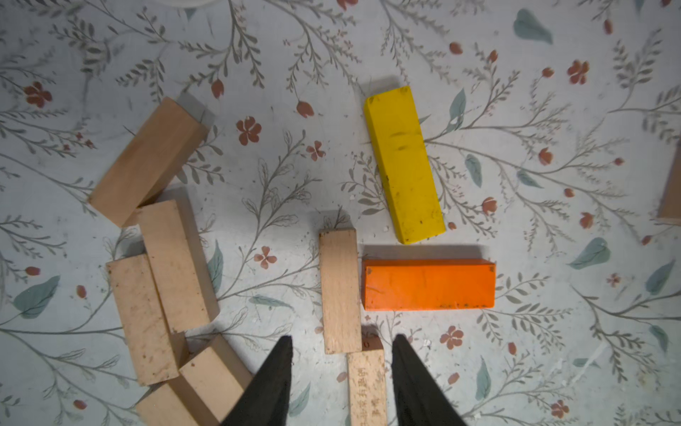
Distance from the claw tips to the orange block at (x=403, y=284) is estimated at 0.07 m.
Centering the claw on the plain tan block at (x=216, y=373) means moving it 0.08 m left and 0.06 m down.
Projected onto the approach axis, the distance from the fingertips to the yellow block at (x=391, y=116) comes to 0.09 m.
The side of the gripper that the yellow block at (x=391, y=116) is on is the right.
Projected onto the approach axis, the distance from the fingertips to the plain tan block at (x=216, y=373) comes to 0.03 m.
